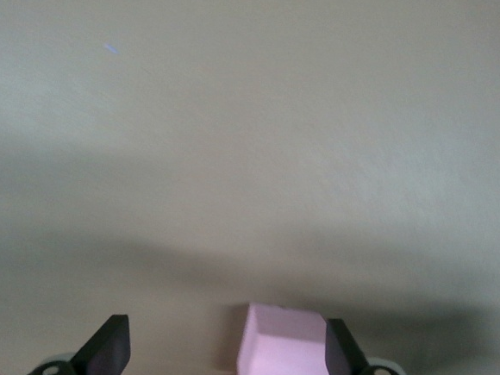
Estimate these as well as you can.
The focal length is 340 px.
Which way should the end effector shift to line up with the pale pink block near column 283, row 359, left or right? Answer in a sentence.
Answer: For alignment with the pale pink block near column 283, row 359, the direction of travel is right.
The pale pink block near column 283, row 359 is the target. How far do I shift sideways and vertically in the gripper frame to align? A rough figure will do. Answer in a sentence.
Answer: The alignment correction needed for the pale pink block near column 283, row 359 in the gripper's own frame is 3 centimetres to the right and 5 centimetres down.
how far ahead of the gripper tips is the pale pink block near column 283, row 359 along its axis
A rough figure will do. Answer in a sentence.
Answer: To be level with the pale pink block near column 283, row 359, the gripper must still advance 6 centimetres.
